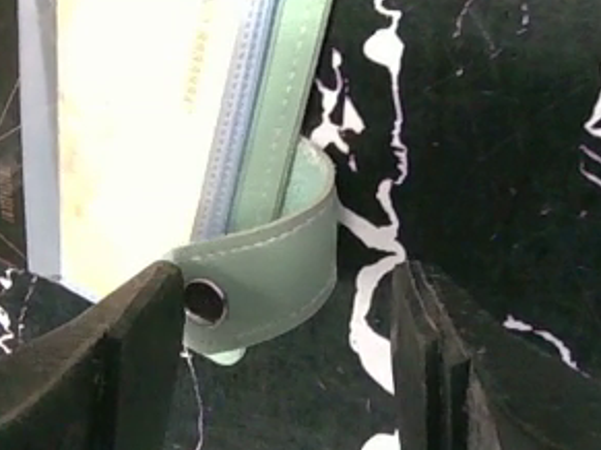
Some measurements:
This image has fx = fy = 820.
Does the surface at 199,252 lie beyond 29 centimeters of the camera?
No.
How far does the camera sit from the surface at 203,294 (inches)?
5.9 inches.
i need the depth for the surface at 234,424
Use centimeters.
20.5 centimeters.
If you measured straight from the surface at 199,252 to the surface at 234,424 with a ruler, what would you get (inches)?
2.9 inches.
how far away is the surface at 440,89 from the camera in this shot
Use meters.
0.139 meters.
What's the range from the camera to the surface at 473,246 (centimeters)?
15.1 centimeters.
